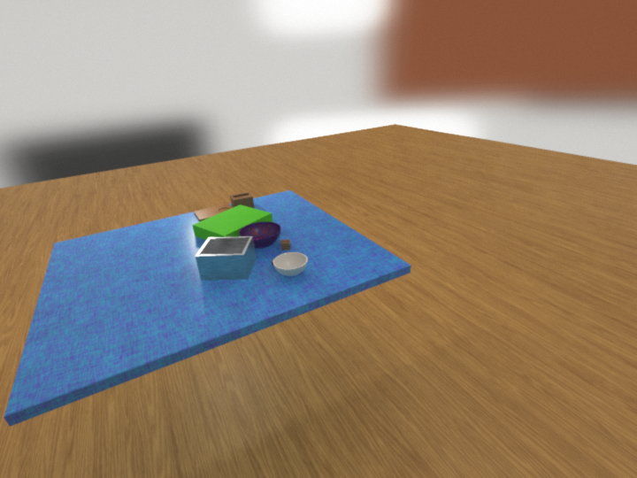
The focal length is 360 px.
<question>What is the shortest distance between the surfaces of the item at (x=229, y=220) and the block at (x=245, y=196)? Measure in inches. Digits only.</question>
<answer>2.0</answer>
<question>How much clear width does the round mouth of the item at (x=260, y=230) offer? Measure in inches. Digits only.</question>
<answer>5.6</answer>
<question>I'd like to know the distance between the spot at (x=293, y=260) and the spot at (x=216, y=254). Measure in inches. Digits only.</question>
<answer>9.0</answer>
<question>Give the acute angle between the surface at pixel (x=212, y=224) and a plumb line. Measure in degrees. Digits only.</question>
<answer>90</answer>
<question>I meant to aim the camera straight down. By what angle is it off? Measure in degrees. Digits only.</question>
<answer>64</answer>
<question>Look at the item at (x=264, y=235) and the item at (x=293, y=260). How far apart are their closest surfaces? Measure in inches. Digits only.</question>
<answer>4.6</answer>
